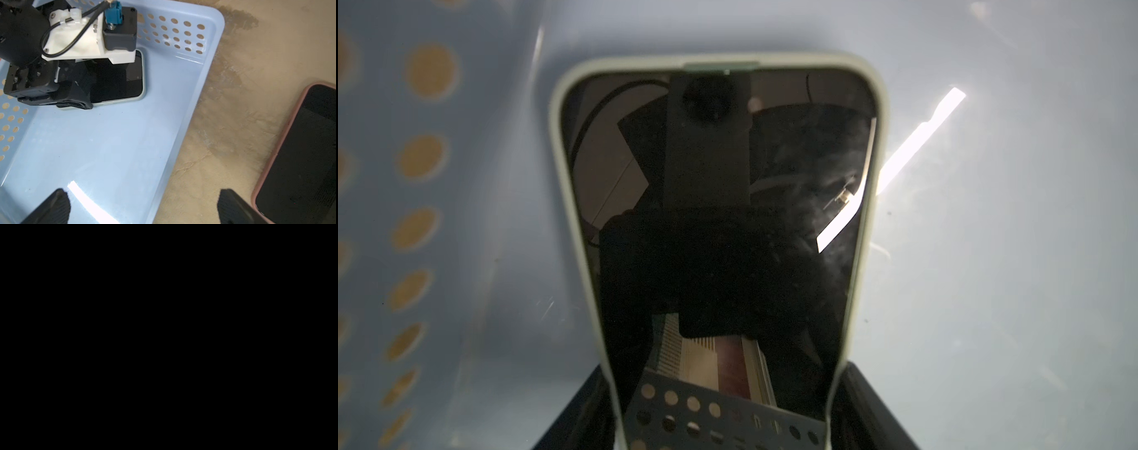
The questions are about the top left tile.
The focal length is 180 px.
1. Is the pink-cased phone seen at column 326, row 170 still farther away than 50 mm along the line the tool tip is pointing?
yes
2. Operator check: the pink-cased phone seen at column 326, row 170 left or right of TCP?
Aligning the TCP with the pink-cased phone seen at column 326, row 170 requires a shift to the right.
